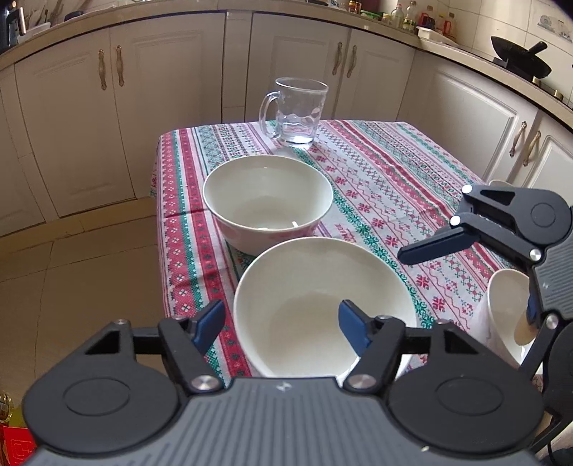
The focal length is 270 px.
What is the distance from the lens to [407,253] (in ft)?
0.545

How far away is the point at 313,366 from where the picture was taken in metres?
0.163

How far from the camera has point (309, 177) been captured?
249 mm

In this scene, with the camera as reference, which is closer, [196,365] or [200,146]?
[196,365]

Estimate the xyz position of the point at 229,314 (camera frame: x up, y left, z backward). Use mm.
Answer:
(-55, 41, -194)

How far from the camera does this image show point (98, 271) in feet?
2.641

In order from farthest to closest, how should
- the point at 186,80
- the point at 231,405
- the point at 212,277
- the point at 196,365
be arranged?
the point at 186,80
the point at 212,277
the point at 196,365
the point at 231,405

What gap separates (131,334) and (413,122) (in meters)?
1.296

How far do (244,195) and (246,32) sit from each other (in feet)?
2.468

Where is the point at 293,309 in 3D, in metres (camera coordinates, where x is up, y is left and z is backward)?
(-0.047, -0.006, -0.182)

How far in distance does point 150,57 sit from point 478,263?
0.940 m

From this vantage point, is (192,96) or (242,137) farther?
(192,96)

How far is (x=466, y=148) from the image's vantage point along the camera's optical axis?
81.3 cm

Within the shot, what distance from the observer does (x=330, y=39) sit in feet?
2.479

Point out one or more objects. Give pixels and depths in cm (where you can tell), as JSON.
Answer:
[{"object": "glass mug", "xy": [295, 111]}, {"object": "tablecloth", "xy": [394, 179], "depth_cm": 36.0}]

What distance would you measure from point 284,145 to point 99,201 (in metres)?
0.874

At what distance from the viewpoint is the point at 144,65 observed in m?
0.608

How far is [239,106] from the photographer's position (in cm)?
84.9
